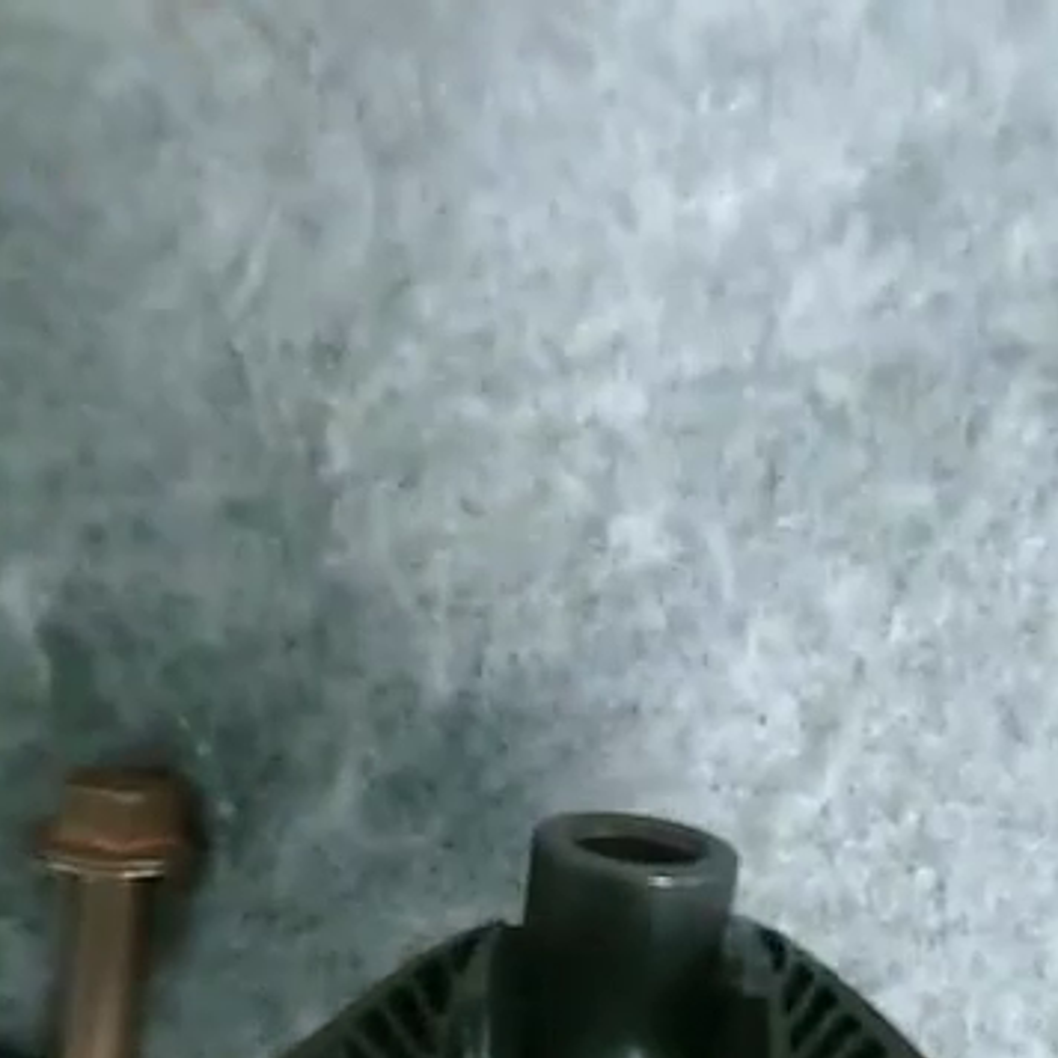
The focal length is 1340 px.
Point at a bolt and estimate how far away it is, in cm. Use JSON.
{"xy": [99, 997], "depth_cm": 15.9}
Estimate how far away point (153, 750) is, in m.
0.164
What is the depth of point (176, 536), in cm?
16.2
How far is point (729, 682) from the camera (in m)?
0.154
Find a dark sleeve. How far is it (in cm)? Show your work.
Location: (610, 1026)
Edge pixels: (489, 1015), (710, 1045)
Apparent size = sqrt((710 - 489)^2 + (1045 - 1015)^2) = 223 px
True size: about 1.9 cm
Distance = focal length * true size / apparent size = 1340 * 1.9 / 223 = 11.4 cm
